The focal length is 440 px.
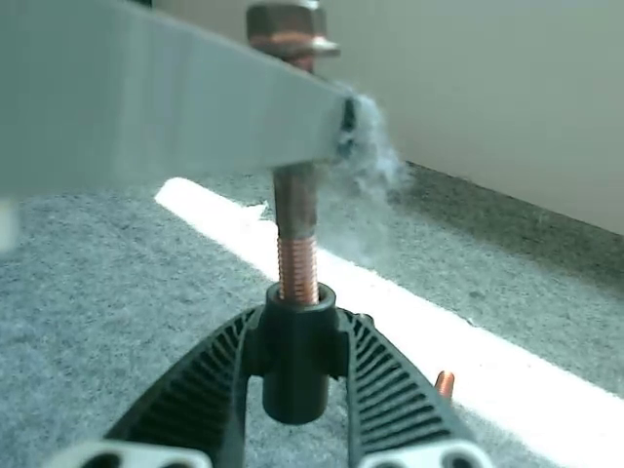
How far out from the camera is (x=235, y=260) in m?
0.325

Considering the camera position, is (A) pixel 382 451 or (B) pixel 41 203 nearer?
(A) pixel 382 451

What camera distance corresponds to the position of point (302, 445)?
0.700ft

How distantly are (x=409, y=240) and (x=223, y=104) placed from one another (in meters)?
0.324

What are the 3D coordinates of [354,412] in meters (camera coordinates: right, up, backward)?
(0.006, -0.035, -0.087)

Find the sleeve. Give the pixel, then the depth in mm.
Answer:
[292,385], 116 mm

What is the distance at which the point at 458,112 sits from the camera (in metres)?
0.447

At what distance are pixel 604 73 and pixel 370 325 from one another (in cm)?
36.4

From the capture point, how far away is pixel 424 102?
0.465m

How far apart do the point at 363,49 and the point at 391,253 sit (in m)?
0.255

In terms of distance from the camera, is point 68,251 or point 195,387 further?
point 68,251

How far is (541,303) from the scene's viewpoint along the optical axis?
1.028 ft

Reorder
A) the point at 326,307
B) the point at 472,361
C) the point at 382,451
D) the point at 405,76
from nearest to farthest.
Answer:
1. the point at 382,451
2. the point at 326,307
3. the point at 472,361
4. the point at 405,76

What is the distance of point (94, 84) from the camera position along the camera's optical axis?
40 millimetres

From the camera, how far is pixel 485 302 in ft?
1.016

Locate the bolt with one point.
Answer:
[292,224]

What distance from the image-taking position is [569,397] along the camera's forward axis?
0.249 meters

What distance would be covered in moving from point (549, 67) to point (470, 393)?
0.963 feet

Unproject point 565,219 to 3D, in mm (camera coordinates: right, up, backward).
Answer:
(227, 14, -415)
